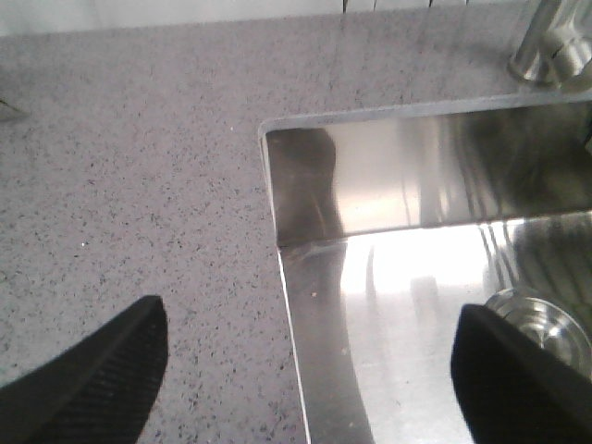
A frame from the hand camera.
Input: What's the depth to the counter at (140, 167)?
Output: 38.2 cm
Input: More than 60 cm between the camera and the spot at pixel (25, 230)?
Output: nope
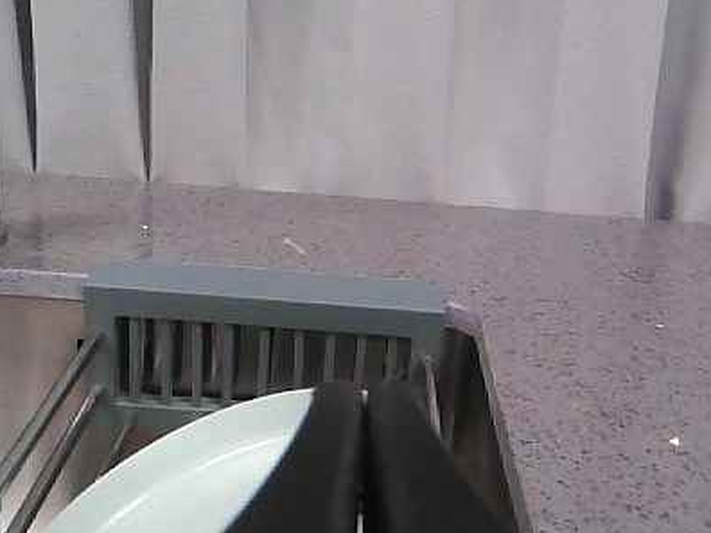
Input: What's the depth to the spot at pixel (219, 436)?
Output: 41.4 cm
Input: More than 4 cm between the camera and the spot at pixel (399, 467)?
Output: yep
